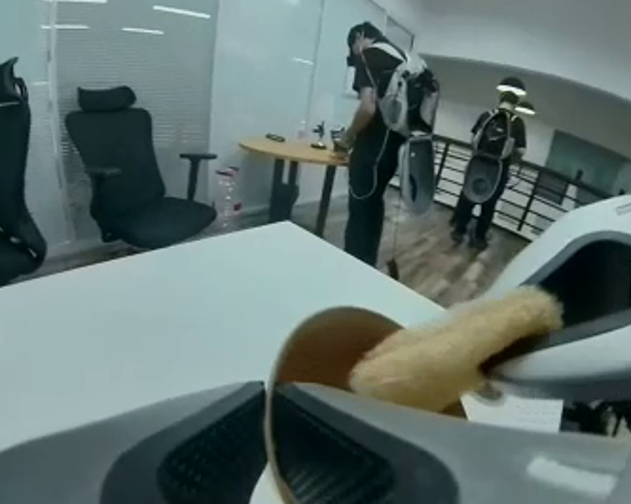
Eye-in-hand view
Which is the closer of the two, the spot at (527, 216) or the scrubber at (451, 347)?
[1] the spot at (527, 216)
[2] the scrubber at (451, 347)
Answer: 2
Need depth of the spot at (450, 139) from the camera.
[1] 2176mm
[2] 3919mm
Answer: 2
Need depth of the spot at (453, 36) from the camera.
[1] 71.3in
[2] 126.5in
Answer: 2
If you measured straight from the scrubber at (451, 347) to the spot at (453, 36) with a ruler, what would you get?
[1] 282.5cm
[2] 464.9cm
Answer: 2
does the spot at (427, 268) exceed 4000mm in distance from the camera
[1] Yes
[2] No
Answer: 2
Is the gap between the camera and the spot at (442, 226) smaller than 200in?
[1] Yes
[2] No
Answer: 1
